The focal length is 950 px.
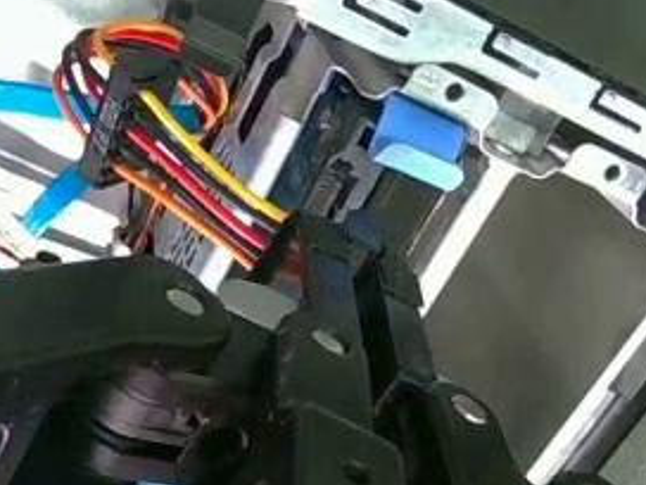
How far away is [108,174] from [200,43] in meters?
0.038

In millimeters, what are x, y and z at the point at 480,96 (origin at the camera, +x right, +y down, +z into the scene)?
(28, -25, 170)

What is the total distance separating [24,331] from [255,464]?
27 millimetres

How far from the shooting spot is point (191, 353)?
0.349ft

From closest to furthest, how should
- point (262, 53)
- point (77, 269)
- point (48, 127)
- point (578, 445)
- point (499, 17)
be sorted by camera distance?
point (77, 269) → point (499, 17) → point (578, 445) → point (262, 53) → point (48, 127)

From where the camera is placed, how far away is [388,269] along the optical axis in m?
0.156

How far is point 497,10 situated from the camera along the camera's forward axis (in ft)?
0.493

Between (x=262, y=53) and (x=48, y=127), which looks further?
(x=48, y=127)

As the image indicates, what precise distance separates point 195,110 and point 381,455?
0.150m

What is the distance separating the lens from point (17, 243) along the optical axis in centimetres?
27.0

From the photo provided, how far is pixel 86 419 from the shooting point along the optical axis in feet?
0.347

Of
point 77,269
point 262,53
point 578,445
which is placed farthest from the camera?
point 262,53

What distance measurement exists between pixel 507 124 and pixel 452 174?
0.55 inches

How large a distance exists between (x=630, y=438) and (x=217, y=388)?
115 mm

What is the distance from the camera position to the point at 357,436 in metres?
0.097

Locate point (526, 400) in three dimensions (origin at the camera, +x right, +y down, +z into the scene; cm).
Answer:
(5.3, 4.1, 24.5)

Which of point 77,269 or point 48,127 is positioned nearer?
point 77,269

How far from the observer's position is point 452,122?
176mm

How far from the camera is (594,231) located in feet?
0.804

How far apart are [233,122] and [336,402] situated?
13.0cm

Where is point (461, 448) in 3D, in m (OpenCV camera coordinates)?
(0.017, 0.026, 0.116)

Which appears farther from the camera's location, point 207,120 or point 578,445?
point 207,120

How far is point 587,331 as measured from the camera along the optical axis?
230mm
